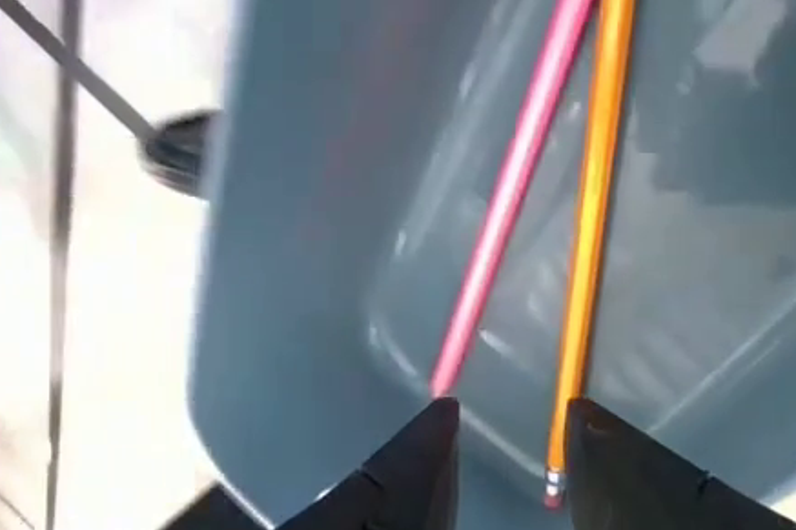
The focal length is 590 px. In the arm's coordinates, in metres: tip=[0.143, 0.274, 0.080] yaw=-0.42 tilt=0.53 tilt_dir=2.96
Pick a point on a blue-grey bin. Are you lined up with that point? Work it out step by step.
Blue-grey bin: pixel (749, 212)
Where the gripper would land: (636, 280)
Error right in the picture: about 0.026 m
Error up in the picture: about 0.025 m
Picture right, in the arm's axes = (cos(yaw), sin(yaw)) = (cos(-0.42), sin(-0.42)) = (0.913, -0.408)
Picture up, in the arm's axes = (-sin(yaw), cos(yaw)) = (0.408, 0.913)
Move = error right * picture right + error up * picture up = 0.026 * (0.913, -0.408) + 0.025 * (0.408, 0.913) = (0.034, 0.012) m
Goal = tip + move = (0.143, 0.274) + (0.034, 0.012) = (0.177, 0.286) m
Distance to move = sqrt(0.034^2 + 0.012^2) = 0.036 m
Lined up (within 0.02 m)? 0.036 >= 0.02, so no
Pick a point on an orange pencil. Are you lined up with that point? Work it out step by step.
Orange pencil: pixel (594, 212)
Where the gripper would land: (636, 280)
Error right in the picture: about -0.013 m
Error up in the picture: about 0.021 m
Picture right, in the arm's axes = (cos(yaw), sin(yaw)) = (cos(-0.42), sin(-0.42)) = (0.913, -0.408)
Picture up, in the arm's axes = (-sin(yaw), cos(yaw)) = (0.408, 0.913)
Move = error right * picture right + error up * picture up = -0.013 * (0.913, -0.408) + 0.021 * (0.408, 0.913) = (-0.003, 0.024) m
Goal = tip + move = (0.143, 0.274) + (-0.003, 0.024) = (0.140, 0.298) m
Distance to move = sqrt((-0.003)^2 + 0.024^2) = 0.024 m
Lined up (within 0.02 m)? 0.024 >= 0.02, so no
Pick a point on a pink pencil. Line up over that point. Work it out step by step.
Pink pencil: pixel (512, 175)
Where the gripper would land: (636, 280)
Error right in the picture: about -0.038 m
Error up in the picture: about 0.028 m
Picture right, in the arm's axes = (cos(yaw), sin(yaw)) = (cos(-0.42), sin(-0.42)) = (0.913, -0.408)
Picture up, in the arm's axes = (-sin(yaw), cos(yaw)) = (0.408, 0.913)
Move = error right * picture right + error up * picture up = -0.038 * (0.913, -0.408) + 0.028 * (0.408, 0.913) = (-0.023, 0.041) m
Goal = tip + move = (0.143, 0.274) + (-0.023, 0.041) = (0.120, 0.315) m
Distance to move = sqrt((-0.023)^2 + 0.041^2) = 0.047 m
Lined up before moving (within 0.02 m)? 0.047 >= 0.02, so no
